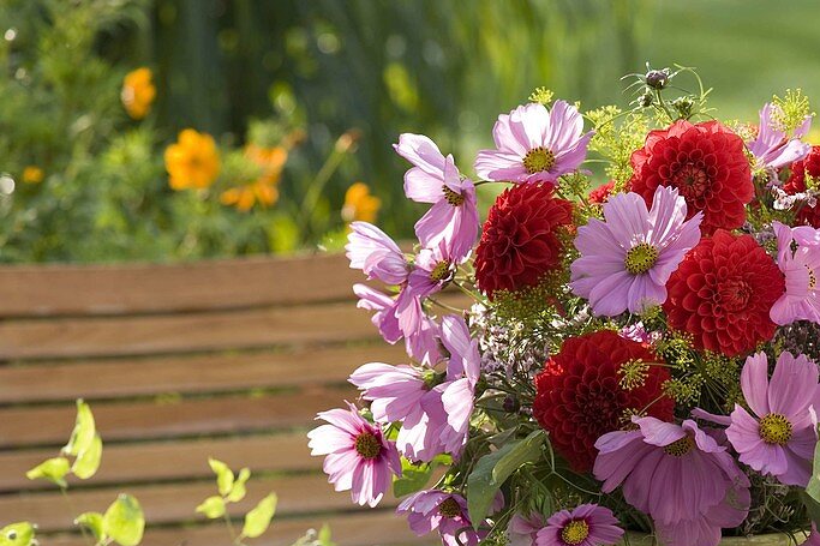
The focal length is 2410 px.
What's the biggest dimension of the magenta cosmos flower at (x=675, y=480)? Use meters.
0.090 meters.
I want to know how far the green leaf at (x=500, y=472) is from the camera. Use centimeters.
133.9 centimeters.
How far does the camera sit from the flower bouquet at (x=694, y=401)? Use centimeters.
138.8 centimeters.
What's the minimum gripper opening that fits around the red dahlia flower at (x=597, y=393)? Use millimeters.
75 millimeters.
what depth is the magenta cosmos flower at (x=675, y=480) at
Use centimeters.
134.0 centimeters.
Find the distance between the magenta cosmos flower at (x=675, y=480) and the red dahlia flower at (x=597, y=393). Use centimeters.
6.5 centimeters.
